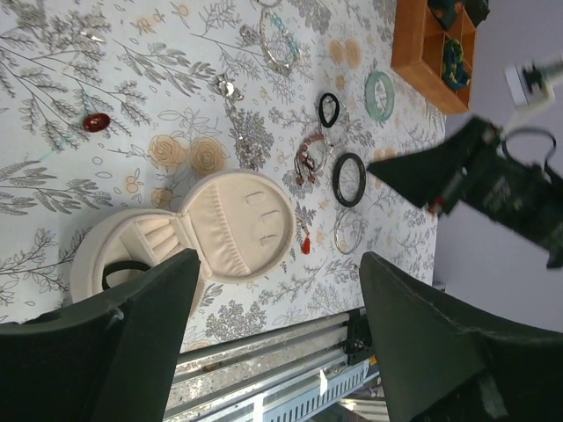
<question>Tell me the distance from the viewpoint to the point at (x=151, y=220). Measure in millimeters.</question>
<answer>Somewhere near 253 mm.</answer>
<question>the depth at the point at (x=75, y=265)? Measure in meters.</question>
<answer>It's roughly 0.229 m from the lens.</answer>
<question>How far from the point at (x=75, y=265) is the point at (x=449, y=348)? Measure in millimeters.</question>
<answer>It comes to 236 mm.</answer>
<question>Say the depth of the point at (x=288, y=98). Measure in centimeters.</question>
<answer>Its depth is about 39.1 cm.</answer>
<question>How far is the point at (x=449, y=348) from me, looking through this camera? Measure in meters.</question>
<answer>I'd say 0.071 m.</answer>
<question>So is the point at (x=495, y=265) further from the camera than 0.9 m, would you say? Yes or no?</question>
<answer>no</answer>
